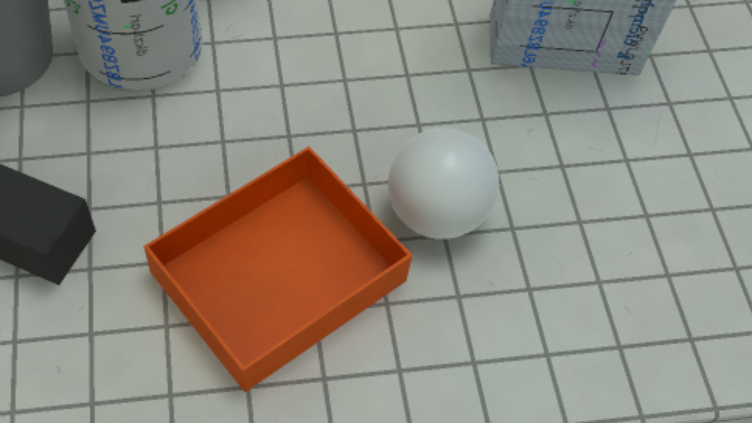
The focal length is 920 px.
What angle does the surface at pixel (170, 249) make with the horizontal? Approximately 90 degrees
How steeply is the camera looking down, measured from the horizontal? Approximately 56 degrees
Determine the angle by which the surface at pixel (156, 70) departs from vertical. Approximately 0 degrees
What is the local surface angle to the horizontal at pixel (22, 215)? Approximately 0 degrees
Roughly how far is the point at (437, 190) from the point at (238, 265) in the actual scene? Approximately 0.110 m
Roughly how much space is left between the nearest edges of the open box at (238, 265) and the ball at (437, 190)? Approximately 0.011 m
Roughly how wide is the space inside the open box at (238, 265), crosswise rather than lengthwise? Approximately 0.081 m
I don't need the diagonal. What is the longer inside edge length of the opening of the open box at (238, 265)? Approximately 0.100 m
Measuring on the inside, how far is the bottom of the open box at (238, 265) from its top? Approximately 0.024 m
